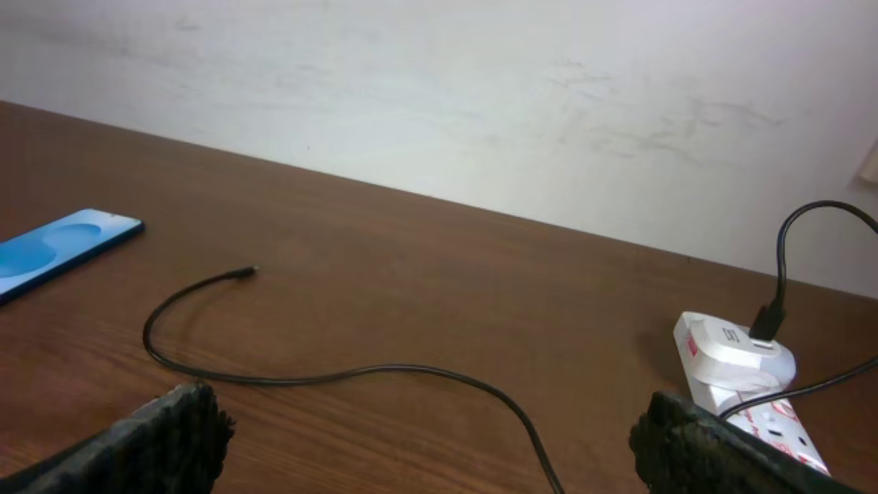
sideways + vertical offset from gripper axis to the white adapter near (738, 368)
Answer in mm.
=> The gripper should go 220 millimeters to the right and 144 millimeters down.
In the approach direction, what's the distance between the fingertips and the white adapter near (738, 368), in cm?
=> 18.5 centimeters along the approach axis.
